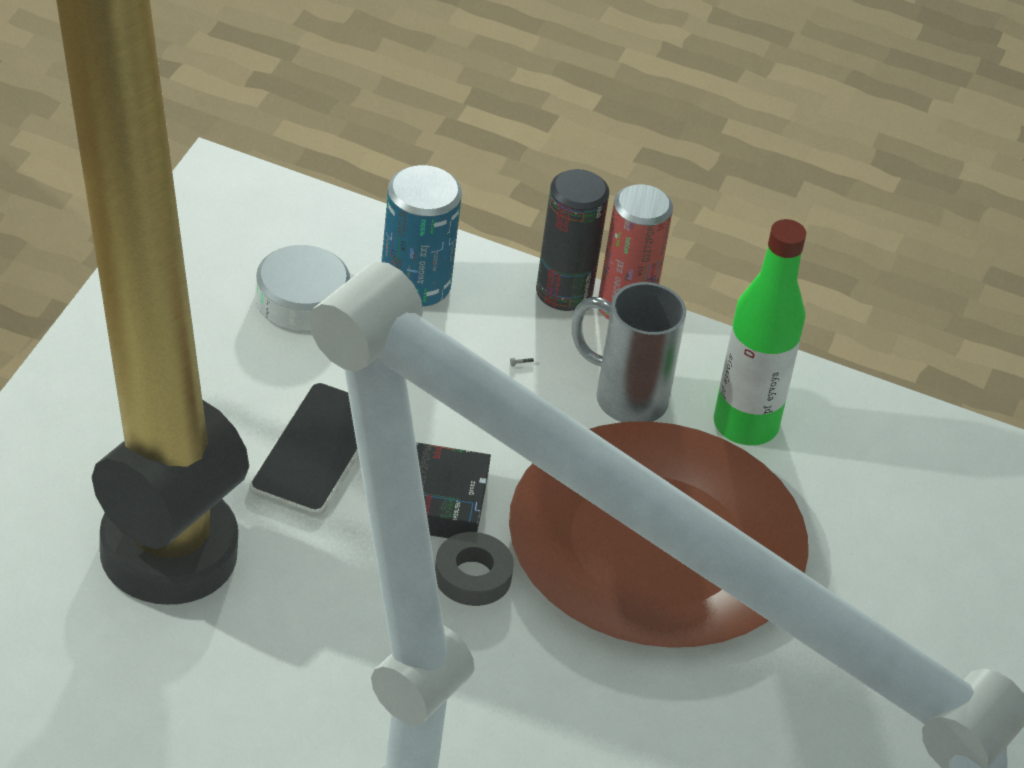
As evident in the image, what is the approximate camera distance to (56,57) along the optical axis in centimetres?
434.2

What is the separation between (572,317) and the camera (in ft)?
8.77

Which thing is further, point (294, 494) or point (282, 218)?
point (282, 218)

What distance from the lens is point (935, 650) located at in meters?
2.53

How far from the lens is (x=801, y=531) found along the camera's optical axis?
101.84 inches

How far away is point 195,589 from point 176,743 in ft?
0.48

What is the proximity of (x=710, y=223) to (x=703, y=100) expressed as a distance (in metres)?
0.27

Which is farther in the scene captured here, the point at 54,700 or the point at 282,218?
the point at 282,218

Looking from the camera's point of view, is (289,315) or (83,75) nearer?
(83,75)

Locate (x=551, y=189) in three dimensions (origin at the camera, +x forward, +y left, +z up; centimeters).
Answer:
(269.1, -3.5, 17.4)

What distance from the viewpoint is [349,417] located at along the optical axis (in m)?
2.64

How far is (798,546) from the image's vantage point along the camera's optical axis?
8.448 feet

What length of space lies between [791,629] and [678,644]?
1.429ft

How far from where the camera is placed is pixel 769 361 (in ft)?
8.53

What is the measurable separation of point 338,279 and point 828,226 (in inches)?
64.86

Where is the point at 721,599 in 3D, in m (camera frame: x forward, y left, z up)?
(2.536, -0.176, -0.181)

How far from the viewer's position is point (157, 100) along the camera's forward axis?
86.62 inches

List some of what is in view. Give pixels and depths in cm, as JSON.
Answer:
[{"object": "phone", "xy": [310, 453], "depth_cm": 260.5}, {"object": "box", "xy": [452, 488], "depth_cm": 256.8}]
